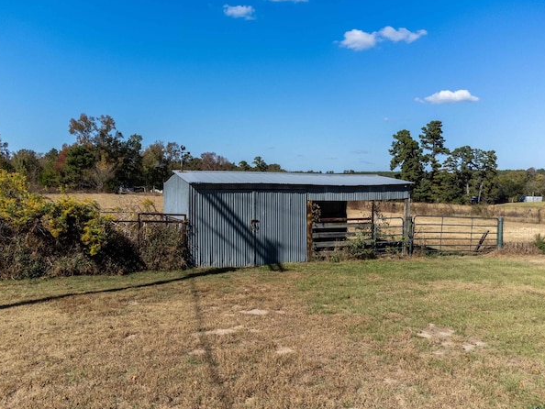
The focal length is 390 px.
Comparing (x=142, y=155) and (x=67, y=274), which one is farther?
(x=142, y=155)

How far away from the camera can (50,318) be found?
6.10 meters

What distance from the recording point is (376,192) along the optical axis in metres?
13.7

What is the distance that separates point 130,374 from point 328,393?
2.09 meters

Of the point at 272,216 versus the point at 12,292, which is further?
the point at 272,216

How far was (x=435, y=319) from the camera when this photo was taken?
6.47m

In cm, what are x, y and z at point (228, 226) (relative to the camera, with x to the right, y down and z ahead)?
(-132, 64, 1158)

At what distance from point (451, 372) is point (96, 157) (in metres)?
58.7

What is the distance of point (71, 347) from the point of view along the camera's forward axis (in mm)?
4945

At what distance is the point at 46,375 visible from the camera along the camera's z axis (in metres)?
4.12

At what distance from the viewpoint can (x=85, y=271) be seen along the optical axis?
31.7 feet

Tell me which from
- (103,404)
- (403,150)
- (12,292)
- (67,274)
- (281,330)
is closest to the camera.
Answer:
(103,404)

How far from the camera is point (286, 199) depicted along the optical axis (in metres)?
12.4

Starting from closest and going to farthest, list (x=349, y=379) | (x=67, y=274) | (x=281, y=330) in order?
(x=349, y=379), (x=281, y=330), (x=67, y=274)

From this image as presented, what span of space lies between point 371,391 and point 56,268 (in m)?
8.24

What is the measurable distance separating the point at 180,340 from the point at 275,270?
604cm

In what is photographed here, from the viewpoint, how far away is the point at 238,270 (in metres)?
11.1

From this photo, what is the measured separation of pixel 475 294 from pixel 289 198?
234 inches

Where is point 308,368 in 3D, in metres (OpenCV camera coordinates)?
(0.41, 1.86, 4.47)

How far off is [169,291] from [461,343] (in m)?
5.54

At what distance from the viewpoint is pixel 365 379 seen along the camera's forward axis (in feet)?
14.0

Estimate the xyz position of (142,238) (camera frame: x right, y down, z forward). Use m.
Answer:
(-3.49, 0.93, 10.49)

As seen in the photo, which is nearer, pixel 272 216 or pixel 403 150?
pixel 272 216
